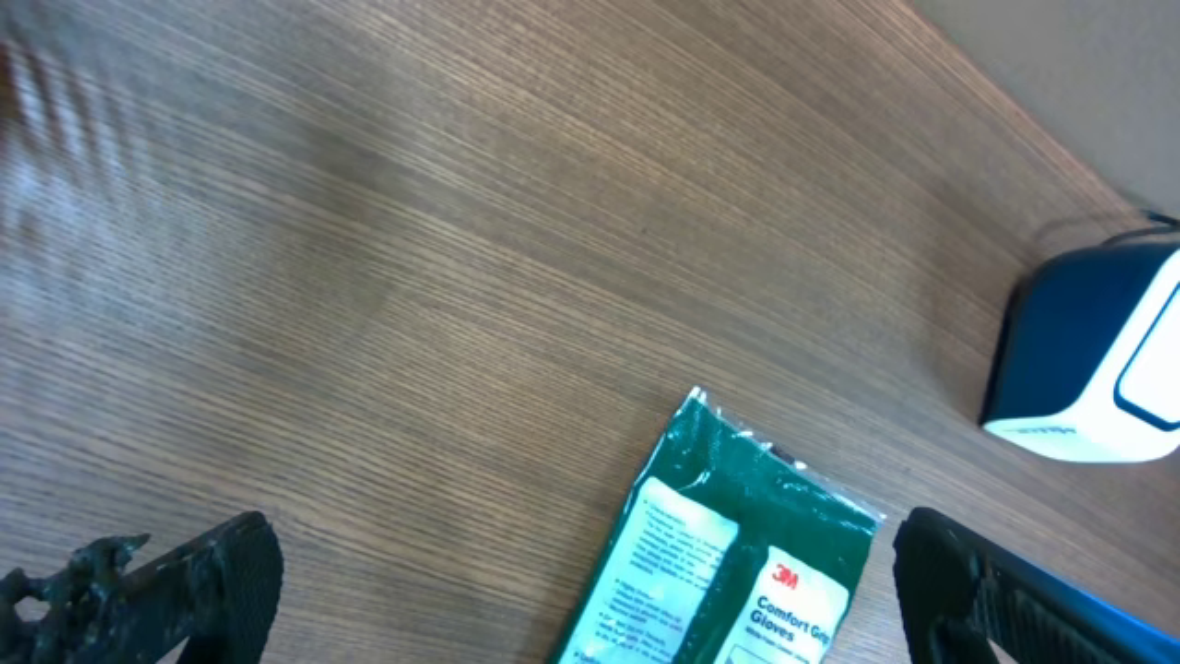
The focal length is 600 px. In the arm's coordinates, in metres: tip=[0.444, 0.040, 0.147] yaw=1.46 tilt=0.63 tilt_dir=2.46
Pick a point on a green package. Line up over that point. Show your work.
Green package: at (731, 563)
Spot straight below the gripper: (444, 437)
Error right in the picture ~ 0.128 m
Error up in the picture ~ -0.060 m
Picture right, in the arm's axes = (cos(yaw), sin(yaw)) = (cos(1.46), sin(1.46)) = (0.111, 0.994)
Picture up, in the arm's axes = (-sin(yaw), cos(yaw)) = (-0.994, 0.111)
Move = error right * picture right + error up * picture up = 0.128 * (0.111, 0.994) + (-0.060) * (-0.994, 0.111) = (0.074, 0.121) m
New position = tip + move = (0.444, 0.040) + (0.074, 0.121) = (0.518, 0.161) m
Distance to move = sqrt(0.074**2 + 0.121**2) = 0.142 m
Already lined up (within 0.02 m)? 0.142 >= 0.02, so no
